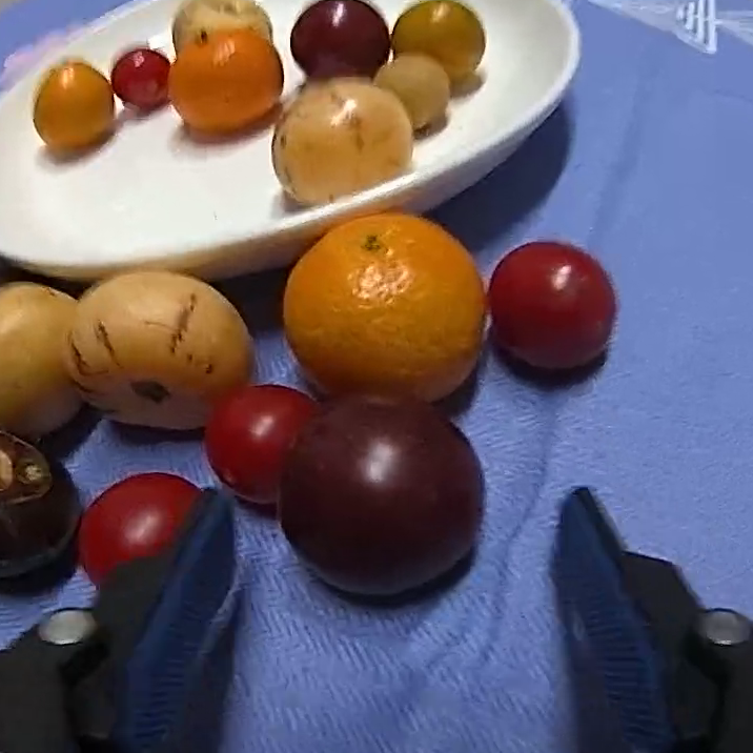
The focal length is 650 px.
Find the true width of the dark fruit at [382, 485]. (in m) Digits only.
0.038
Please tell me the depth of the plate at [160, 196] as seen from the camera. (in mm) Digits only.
222
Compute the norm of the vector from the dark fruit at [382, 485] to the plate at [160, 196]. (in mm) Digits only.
160
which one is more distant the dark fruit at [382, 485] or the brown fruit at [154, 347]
brown fruit
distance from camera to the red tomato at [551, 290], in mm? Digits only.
145
